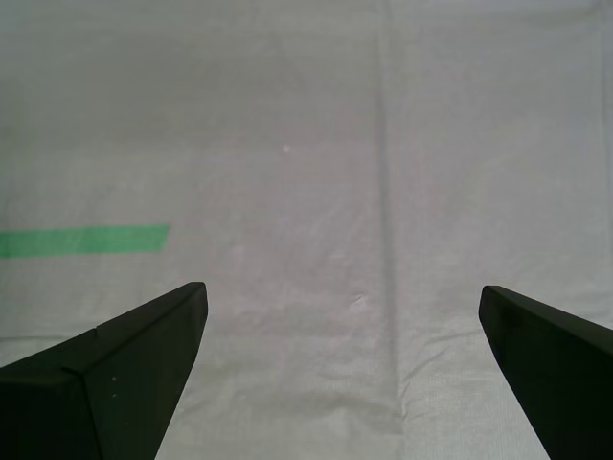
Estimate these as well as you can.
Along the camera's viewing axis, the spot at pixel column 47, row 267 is 26.8 cm out.
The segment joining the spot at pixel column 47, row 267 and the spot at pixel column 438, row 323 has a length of 29.1 cm.
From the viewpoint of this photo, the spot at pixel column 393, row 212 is 27.4 cm away.
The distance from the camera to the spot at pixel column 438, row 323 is 27.3 cm.
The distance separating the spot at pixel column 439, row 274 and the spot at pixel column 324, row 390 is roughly 12.0 cm.
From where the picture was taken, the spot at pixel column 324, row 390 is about 27.0 cm away.
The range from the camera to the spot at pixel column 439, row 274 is 27.4 cm.
